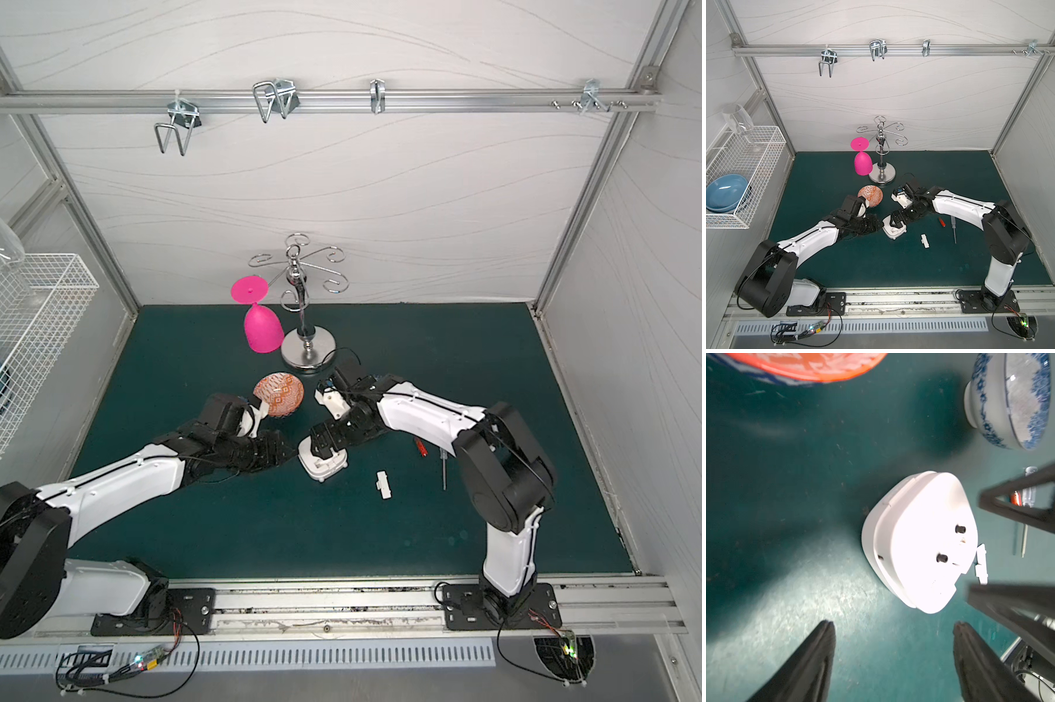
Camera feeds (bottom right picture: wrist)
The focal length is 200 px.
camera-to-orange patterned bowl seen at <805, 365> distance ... 2.9 in.
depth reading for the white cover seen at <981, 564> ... 9.8 in.
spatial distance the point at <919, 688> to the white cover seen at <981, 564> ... 6.0 in.
